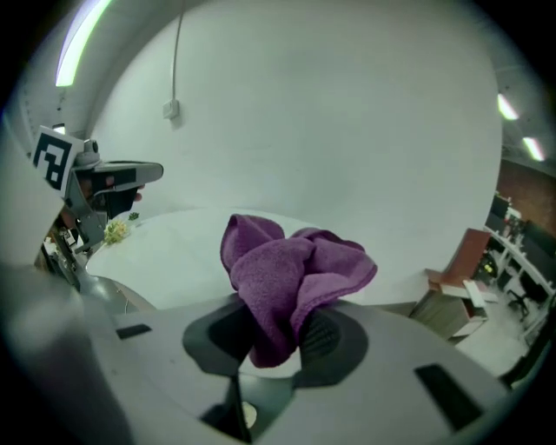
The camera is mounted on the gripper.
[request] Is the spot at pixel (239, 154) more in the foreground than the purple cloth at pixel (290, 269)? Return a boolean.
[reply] False
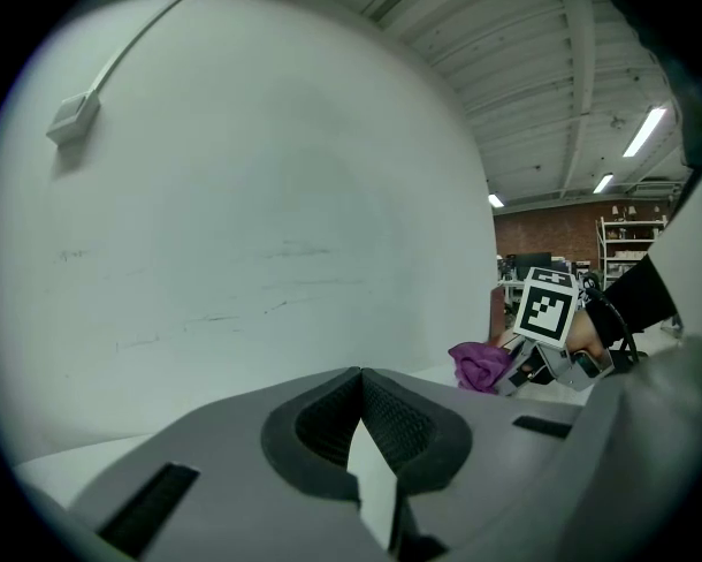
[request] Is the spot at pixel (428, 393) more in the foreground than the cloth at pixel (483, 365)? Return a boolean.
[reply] True
